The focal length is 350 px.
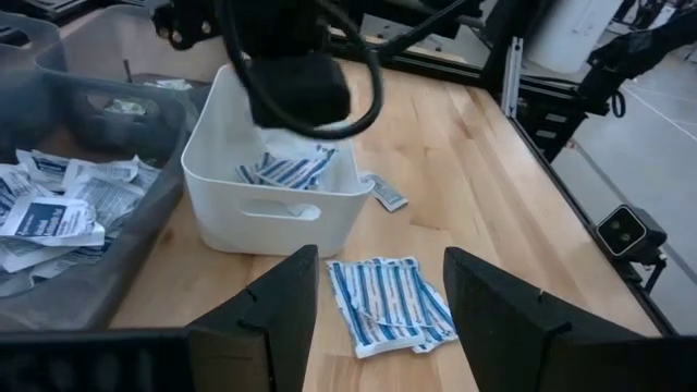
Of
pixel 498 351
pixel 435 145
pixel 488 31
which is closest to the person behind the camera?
pixel 498 351

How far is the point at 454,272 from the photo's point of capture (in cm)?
9.5

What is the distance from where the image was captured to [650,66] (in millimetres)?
662

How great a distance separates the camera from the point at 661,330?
327 mm

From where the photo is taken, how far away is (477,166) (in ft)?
1.58

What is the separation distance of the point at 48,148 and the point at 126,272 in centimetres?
16.4

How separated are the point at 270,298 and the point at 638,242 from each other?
426 millimetres

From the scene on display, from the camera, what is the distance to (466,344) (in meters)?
0.09

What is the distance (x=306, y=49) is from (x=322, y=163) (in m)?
0.15

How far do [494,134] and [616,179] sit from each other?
2.45 meters

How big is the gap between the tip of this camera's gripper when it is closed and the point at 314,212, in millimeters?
168

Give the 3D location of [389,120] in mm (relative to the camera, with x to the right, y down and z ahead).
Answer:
(56, -118, 524)

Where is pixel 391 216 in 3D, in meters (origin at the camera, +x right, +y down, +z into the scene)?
(0.041, 0.017, 0.366)

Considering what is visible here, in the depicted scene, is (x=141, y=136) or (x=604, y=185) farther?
(x=604, y=185)

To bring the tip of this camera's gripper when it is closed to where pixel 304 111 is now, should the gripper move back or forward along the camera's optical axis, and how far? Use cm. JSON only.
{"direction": "forward", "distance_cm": 10.3}

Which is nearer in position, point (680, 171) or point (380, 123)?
point (380, 123)

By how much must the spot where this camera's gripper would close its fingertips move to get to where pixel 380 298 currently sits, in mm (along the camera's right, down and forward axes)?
(13, 61, 173)

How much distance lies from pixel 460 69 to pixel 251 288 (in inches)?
29.27

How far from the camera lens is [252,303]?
6.9cm

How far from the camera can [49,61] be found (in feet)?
1.01

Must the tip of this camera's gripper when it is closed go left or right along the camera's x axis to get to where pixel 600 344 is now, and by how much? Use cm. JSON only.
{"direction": "right", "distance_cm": 2.4}

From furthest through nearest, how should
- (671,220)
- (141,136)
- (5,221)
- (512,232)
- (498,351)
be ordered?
1. (671,220)
2. (512,232)
3. (141,136)
4. (5,221)
5. (498,351)

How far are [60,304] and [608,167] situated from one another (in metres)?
3.10

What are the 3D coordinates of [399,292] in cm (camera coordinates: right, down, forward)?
(3.9, 7.7, 29.1)

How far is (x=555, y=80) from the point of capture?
788mm

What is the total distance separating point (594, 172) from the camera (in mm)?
2423

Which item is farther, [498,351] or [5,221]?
[5,221]
